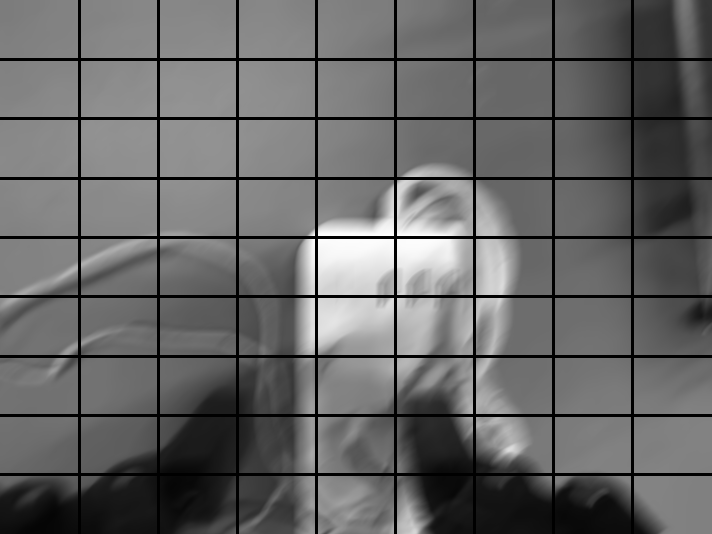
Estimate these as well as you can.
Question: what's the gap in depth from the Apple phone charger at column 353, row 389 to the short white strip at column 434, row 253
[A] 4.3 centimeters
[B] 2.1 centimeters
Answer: A

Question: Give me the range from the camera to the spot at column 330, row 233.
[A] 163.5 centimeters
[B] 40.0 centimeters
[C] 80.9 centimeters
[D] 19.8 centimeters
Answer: D

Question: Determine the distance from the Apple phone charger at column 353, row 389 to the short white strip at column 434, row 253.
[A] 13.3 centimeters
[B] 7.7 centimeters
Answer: B

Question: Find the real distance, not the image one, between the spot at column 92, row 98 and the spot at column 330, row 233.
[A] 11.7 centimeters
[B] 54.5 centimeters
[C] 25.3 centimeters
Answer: A

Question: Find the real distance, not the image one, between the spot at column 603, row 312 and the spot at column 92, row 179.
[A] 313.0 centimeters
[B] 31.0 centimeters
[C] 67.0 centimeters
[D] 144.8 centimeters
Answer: B

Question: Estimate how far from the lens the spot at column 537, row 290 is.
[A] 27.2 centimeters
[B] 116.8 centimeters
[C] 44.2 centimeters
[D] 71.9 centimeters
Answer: A

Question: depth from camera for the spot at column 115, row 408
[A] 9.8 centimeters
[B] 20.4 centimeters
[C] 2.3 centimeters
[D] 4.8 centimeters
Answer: B

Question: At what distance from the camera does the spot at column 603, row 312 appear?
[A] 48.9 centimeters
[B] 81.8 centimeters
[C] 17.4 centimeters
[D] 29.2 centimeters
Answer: D

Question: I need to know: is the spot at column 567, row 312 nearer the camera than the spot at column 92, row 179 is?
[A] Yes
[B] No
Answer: B

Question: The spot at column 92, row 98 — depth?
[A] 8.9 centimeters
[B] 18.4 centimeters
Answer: B

